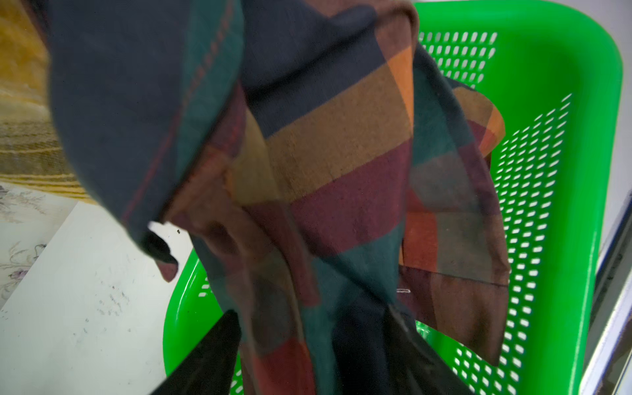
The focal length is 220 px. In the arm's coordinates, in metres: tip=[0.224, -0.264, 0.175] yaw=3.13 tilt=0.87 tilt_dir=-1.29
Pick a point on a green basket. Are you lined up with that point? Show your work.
Green basket: at (532, 52)
Spot straight below the gripper: (362, 297)
Offset right in the image ~ 0.160 m
Offset up in the image ~ 0.176 m
Image right, in the arm's axes = (cos(yaw), sin(yaw)) = (cos(3.13), sin(3.13)) = (-1.000, 0.012)
Image up, in the arm's axes = (-sin(yaw), cos(yaw)) = (-0.012, -1.000)
Move = offset right * image right + offset up * image up = 0.160 * (-1.000, 0.012) + 0.176 * (-0.012, -1.000) = (-0.162, -0.174) m
Goal = tip + move = (0.224, -0.264) + (-0.162, -0.174) = (0.062, -0.438) m
Length of the move = sqrt((-0.162)**2 + (-0.174)**2) = 0.238 m
Lined up (within 0.02 m)? 0.238 >= 0.02, so no
